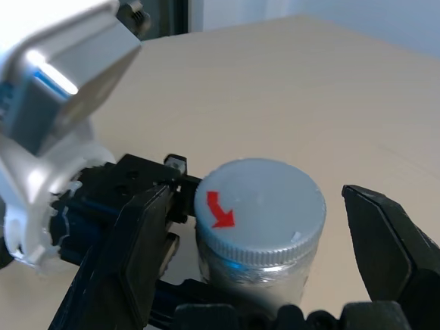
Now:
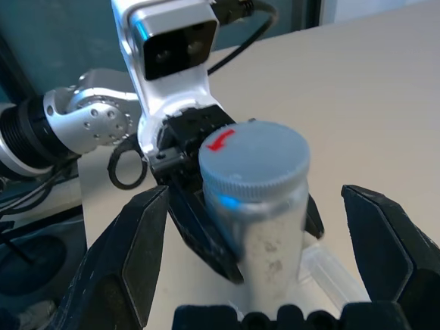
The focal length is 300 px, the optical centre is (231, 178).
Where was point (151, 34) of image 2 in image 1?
moved
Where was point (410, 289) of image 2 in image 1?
on the gripper
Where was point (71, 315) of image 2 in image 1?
on the gripper
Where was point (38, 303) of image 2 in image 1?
out of view
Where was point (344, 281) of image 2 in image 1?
hidden
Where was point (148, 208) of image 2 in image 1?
on the gripper
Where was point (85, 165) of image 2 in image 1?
out of view
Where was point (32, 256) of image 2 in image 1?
out of view
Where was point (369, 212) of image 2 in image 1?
on the gripper
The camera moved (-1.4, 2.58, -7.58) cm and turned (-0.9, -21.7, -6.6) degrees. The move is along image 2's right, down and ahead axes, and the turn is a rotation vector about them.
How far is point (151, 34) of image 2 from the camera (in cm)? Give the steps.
In image 1: it moved, so can't triangulate
Depth by eye ~ 14.3 cm
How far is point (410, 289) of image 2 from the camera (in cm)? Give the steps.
In image 1: it moves with the camera, so can't triangulate
Depth by eye ~ 7.8 cm
